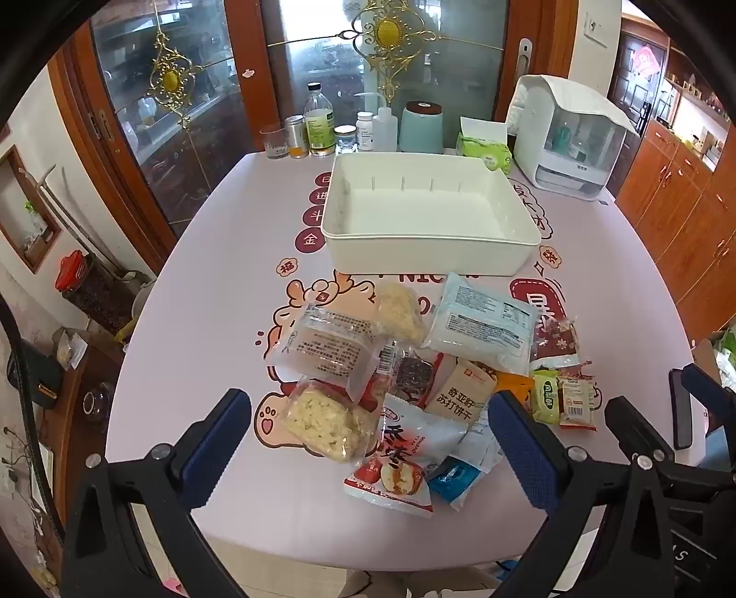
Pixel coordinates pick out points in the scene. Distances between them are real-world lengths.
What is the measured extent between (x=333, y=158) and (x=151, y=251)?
3.339 ft

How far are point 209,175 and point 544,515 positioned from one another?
122.1 cm

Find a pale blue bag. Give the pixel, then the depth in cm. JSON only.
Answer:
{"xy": [483, 324], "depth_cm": 33.6}

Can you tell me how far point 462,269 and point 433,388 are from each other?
18.6cm

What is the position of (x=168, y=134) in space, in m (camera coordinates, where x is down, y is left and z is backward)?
(-0.608, 0.676, -0.644)

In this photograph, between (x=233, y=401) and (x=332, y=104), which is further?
(x=332, y=104)

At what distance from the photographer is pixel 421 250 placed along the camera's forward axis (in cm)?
36.8

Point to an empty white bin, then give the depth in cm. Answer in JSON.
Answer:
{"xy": [427, 255], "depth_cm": 37.9}

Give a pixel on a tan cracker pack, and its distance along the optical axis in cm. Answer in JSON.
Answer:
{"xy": [460, 393], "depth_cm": 30.8}

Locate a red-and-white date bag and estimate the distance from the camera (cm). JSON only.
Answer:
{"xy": [400, 465], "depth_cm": 23.1}

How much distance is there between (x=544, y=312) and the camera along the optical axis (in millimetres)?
378

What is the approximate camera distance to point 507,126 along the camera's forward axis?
0.54 meters

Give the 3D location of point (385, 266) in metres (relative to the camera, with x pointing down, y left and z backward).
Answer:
(-0.065, -0.027, -0.400)

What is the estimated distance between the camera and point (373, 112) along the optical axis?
61.9 cm

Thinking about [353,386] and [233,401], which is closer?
[233,401]

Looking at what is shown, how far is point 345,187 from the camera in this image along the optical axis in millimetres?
526

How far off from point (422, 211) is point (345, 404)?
1.233 feet

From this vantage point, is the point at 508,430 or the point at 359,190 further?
the point at 359,190

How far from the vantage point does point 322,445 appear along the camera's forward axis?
0.890 feet

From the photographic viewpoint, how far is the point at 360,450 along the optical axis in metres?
0.28

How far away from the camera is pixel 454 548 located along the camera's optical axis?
21.9cm

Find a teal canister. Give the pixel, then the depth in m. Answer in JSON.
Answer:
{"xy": [421, 126], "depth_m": 0.550}
